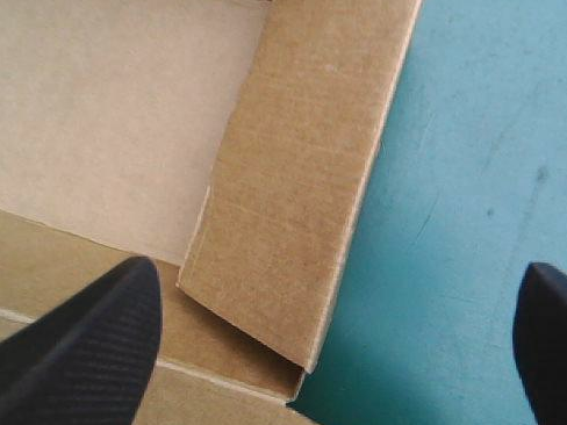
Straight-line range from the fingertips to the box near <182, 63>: 28cm.
